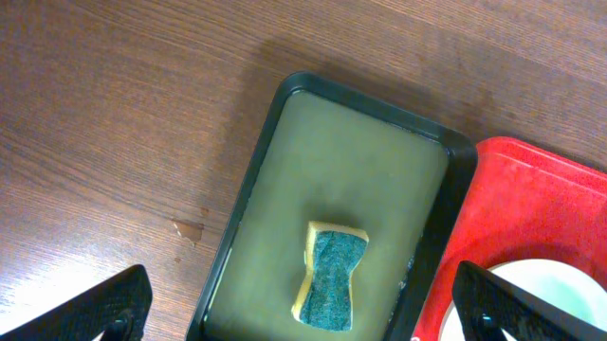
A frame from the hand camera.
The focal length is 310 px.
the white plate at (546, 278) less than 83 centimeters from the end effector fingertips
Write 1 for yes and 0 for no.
1

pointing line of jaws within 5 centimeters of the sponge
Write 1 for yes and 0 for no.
0

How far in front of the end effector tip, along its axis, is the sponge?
About 15.0 centimeters

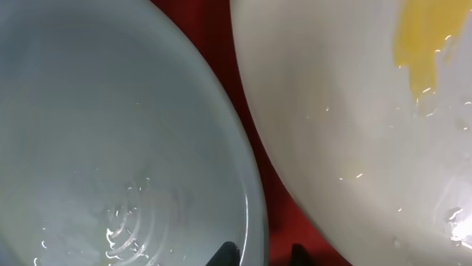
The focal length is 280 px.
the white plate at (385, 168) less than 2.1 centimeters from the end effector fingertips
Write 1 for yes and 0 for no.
0

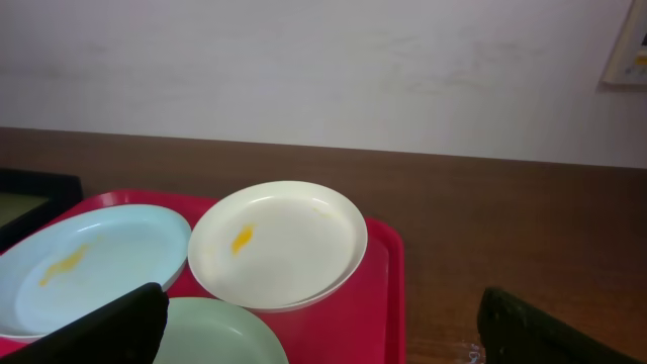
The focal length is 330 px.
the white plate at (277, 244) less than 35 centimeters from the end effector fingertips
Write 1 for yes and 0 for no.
1

